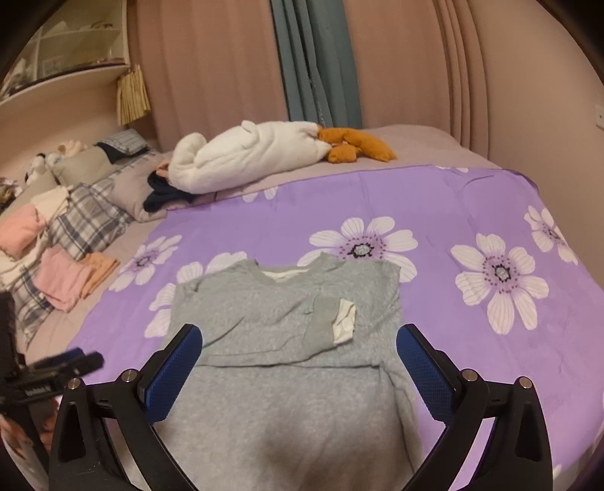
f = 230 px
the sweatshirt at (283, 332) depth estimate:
30 centimetres
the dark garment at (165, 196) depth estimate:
74 centimetres
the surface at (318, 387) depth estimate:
25 centimetres
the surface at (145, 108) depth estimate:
104 centimetres
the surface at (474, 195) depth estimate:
49 centimetres
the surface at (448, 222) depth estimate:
46 centimetres
